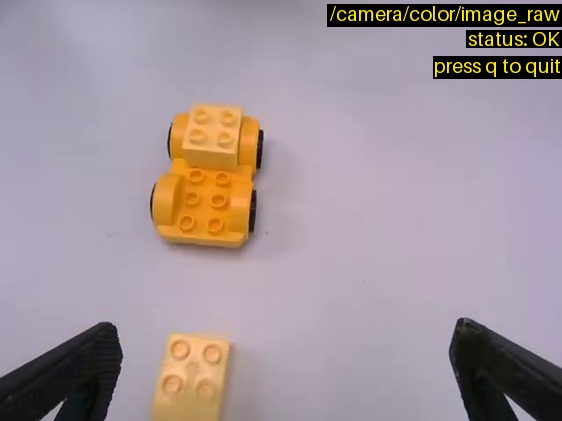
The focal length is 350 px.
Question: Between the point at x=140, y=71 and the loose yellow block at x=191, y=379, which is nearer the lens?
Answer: The loose yellow block at x=191, y=379.

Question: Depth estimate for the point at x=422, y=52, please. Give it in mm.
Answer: Around 321 millimeters.

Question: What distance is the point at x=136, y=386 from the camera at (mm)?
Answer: Around 178 millimeters.

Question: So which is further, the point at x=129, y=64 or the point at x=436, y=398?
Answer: The point at x=129, y=64.

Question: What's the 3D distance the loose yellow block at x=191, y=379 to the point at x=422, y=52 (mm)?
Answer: Around 331 millimeters.

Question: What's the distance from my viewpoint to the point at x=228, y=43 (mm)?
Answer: Around 303 millimeters.

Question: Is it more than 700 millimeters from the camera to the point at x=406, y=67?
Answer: No.

